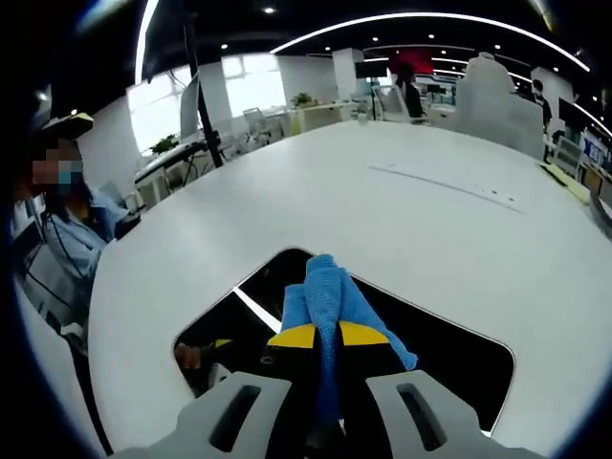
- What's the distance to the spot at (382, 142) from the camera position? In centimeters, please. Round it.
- 50cm
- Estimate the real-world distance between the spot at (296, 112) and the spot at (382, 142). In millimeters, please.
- 3504mm
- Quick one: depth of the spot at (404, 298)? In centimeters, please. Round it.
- 14cm
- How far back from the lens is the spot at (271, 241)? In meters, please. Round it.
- 0.22m
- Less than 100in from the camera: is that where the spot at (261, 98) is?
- No
